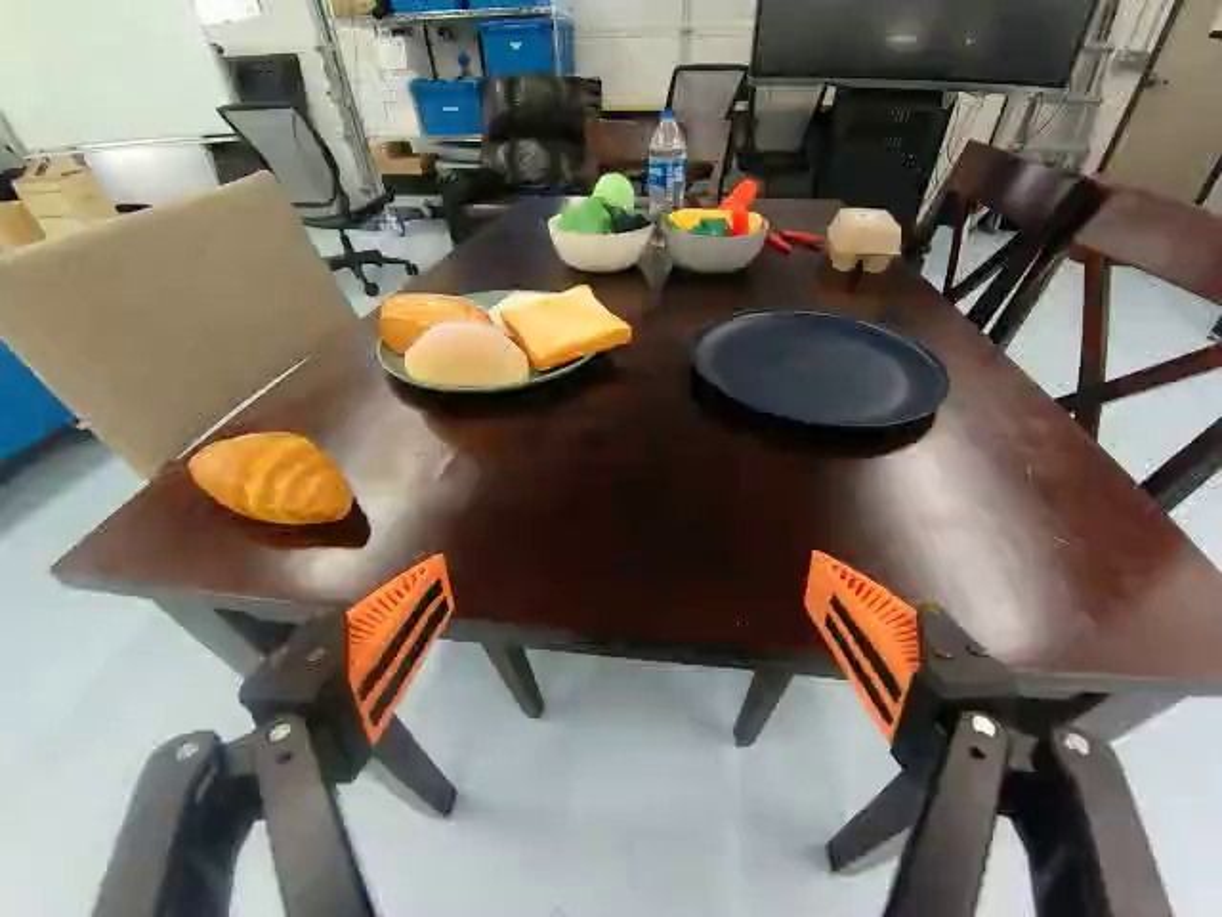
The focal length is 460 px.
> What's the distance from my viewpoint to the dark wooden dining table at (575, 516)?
33.3 centimeters
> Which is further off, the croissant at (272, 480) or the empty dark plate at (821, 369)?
The empty dark plate
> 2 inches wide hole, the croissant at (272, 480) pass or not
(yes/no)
No
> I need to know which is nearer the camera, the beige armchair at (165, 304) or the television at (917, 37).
The beige armchair
